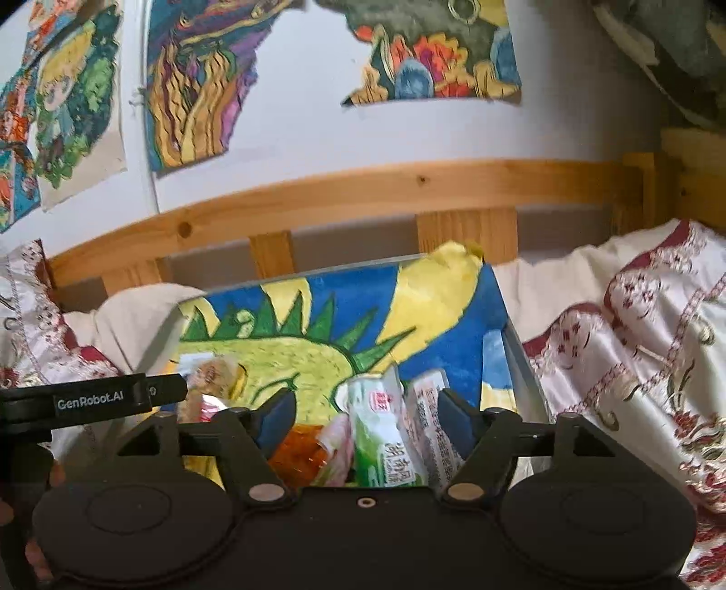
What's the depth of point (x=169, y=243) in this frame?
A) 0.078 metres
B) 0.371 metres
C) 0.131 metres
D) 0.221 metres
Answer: B)
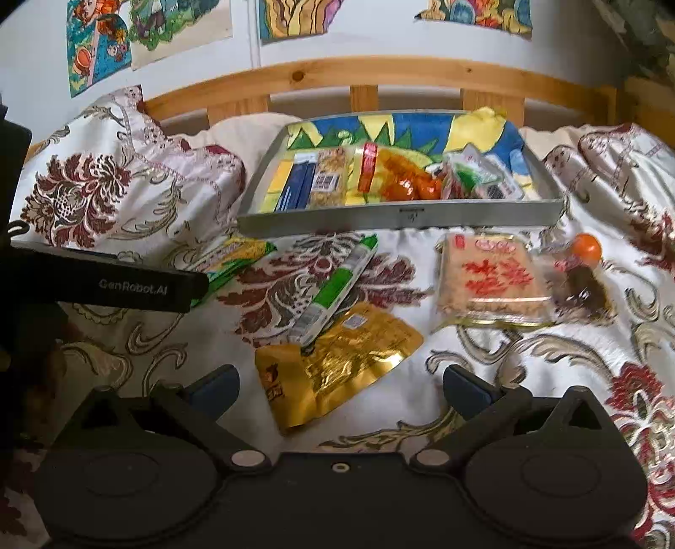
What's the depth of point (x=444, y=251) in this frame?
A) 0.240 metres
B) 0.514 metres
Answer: A)
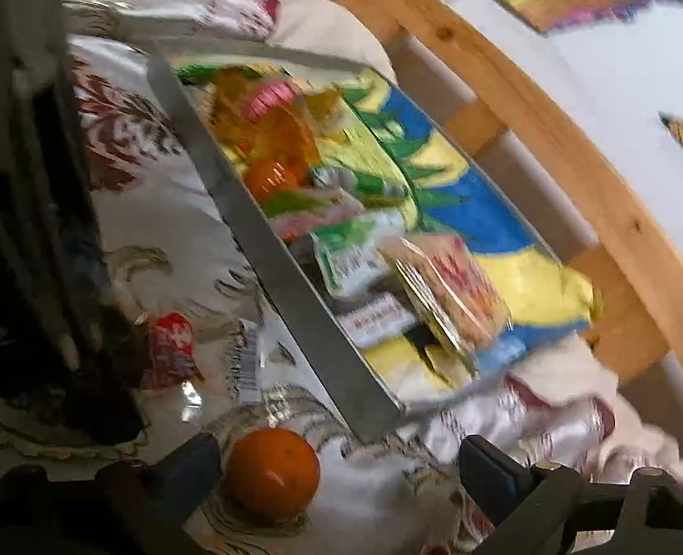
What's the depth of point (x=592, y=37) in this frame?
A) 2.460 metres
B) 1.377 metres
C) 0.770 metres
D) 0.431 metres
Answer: D)
